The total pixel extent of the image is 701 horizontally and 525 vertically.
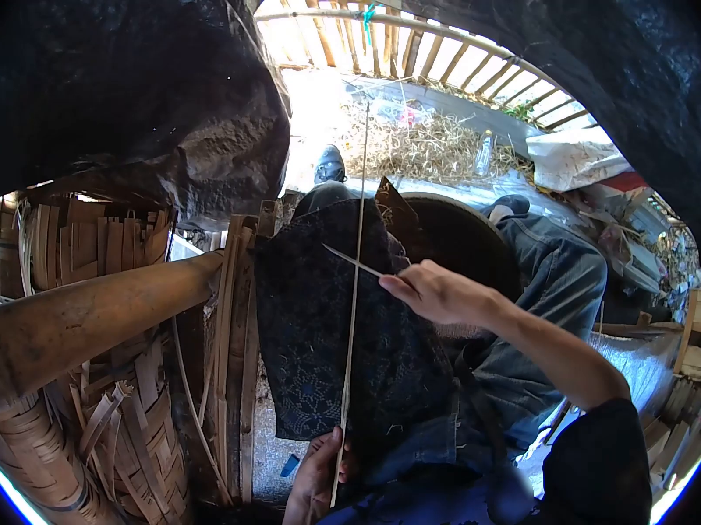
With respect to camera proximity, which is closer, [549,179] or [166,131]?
[166,131]

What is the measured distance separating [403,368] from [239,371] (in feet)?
1.071

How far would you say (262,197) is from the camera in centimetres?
68.5

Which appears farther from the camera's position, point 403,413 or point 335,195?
point 335,195

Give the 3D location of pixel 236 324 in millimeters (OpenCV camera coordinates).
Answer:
(-206, 113, 448)

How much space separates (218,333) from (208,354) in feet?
0.301

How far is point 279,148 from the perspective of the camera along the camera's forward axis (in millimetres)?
553

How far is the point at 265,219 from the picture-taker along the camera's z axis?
0.415m

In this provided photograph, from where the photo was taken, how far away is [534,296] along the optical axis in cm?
41.4

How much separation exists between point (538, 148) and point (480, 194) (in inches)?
12.96

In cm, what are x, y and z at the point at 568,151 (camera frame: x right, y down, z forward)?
(79.5, -39.0, 66.8)

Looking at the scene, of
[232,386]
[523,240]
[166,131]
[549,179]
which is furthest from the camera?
[549,179]

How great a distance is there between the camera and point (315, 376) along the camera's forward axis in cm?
31.6

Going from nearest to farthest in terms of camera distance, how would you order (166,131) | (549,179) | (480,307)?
1. (480,307)
2. (166,131)
3. (549,179)

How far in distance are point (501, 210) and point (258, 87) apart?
69.4 cm

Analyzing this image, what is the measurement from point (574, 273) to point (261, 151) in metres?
0.699

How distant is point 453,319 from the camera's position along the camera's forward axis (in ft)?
0.974

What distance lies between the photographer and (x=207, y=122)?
0.455 metres

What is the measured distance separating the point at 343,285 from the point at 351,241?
0.060 m

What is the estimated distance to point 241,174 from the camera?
63.0 cm

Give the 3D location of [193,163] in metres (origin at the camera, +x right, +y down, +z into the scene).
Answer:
(-0.409, -0.257, 0.581)

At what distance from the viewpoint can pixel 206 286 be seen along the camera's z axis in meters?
0.387
